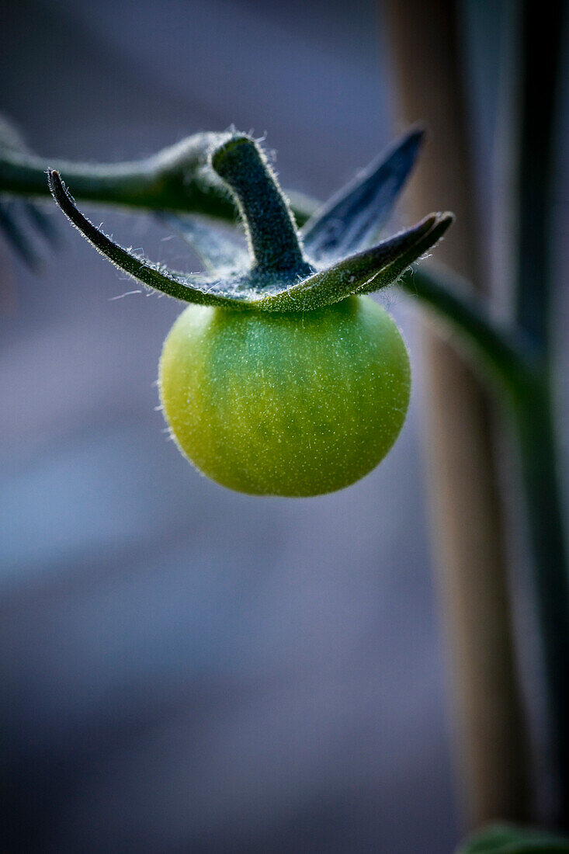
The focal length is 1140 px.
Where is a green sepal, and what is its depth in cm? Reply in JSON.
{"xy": [361, 270], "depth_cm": 8.6}
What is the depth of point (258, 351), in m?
0.088
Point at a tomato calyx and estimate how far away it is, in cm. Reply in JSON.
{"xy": [280, 241], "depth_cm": 9.6}
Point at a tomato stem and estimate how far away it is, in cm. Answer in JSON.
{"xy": [261, 206], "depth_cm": 9.4}
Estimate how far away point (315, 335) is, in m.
0.088
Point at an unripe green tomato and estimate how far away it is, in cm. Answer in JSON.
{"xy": [285, 394], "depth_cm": 8.8}
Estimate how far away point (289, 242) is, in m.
0.096
